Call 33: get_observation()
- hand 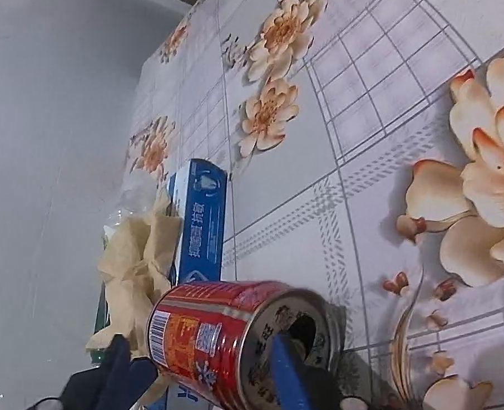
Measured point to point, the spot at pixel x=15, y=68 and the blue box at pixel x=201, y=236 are 23.9 in apart.
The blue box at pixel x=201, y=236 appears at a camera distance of 9.9 in.
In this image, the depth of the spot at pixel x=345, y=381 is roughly 5.5 in.
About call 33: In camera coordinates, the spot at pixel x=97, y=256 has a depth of 19.1 in.
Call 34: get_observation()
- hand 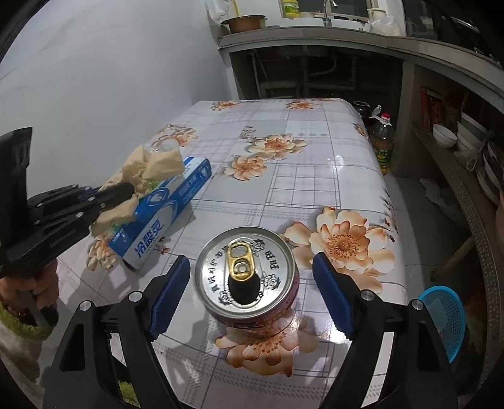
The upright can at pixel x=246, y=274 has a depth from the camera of 3.8 in.
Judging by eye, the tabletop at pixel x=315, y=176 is 10.8 in from the camera.
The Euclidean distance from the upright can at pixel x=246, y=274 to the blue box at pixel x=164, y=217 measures 7.4 in.
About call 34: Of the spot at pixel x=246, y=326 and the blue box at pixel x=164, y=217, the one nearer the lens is the spot at pixel x=246, y=326.
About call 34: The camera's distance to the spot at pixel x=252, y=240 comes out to 4.5 in.
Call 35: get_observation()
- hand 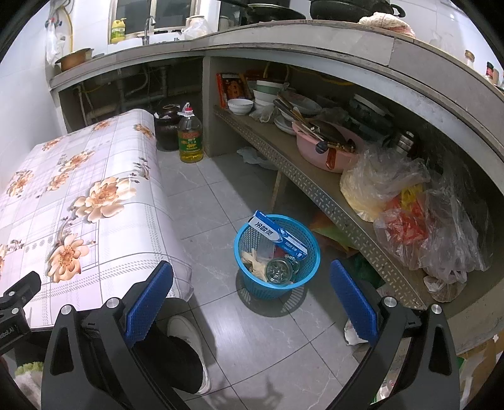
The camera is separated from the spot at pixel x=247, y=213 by 35.6 in.
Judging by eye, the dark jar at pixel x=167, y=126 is 43.7 in from the camera.
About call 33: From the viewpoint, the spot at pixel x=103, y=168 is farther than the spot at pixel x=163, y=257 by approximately 13.2 in.
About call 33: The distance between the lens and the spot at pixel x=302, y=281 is 7.2 in.
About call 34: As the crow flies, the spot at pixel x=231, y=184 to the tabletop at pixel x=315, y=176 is 5.1 in.
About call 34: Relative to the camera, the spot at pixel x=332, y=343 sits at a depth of 4.9 in.
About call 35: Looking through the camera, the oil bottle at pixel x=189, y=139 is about 41.6 in away.
